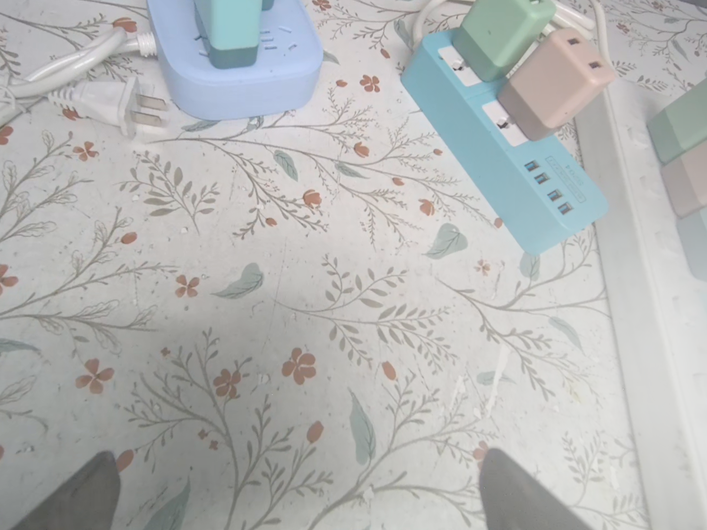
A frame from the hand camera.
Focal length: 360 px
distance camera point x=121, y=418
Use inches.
5.7 inches

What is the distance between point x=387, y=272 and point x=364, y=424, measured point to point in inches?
3.1 inches

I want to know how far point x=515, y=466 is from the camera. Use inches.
3.6 inches

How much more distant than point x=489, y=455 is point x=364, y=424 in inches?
3.3 inches

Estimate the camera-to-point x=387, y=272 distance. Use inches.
8.6 inches

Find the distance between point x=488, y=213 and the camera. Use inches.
10.4 inches

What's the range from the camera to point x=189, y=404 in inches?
6.2 inches

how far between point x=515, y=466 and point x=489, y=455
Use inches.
0.3 inches

